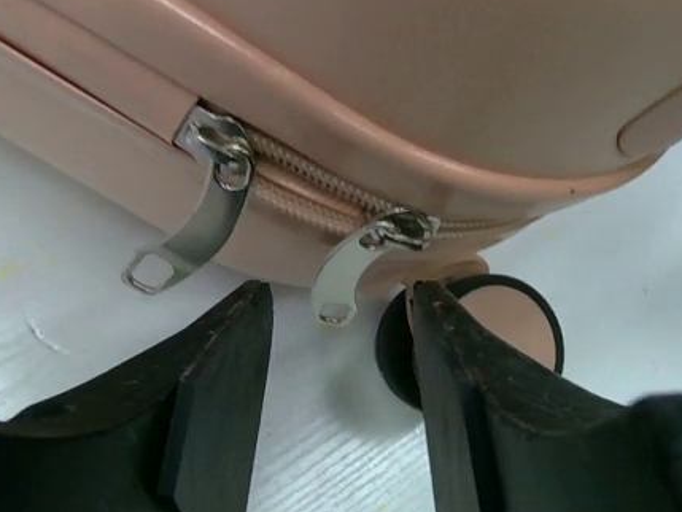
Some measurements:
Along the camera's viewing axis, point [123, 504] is 6.7 cm out.
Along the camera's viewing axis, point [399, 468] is 23.7 cm out.
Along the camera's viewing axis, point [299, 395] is 22.8 cm out.
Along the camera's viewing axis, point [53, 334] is 20.2 cm out.
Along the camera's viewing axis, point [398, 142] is 12.1 cm out.
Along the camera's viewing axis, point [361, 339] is 24.5 cm out.
